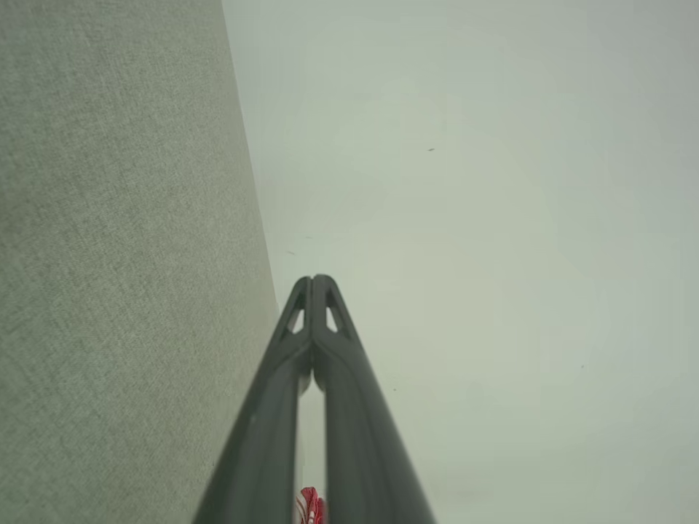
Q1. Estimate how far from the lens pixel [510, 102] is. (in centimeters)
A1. About 48.6 cm from the camera.

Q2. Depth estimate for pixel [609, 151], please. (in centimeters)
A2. Pixel [609, 151] sits about 51.4 cm away.

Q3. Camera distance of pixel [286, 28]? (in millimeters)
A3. I'd estimate 448 mm.

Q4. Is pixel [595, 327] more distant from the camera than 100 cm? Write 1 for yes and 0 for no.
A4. 0

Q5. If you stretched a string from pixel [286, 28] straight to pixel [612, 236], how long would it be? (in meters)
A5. About 0.550 m, straight-line.

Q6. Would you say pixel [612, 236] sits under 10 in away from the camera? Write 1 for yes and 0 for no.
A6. 0

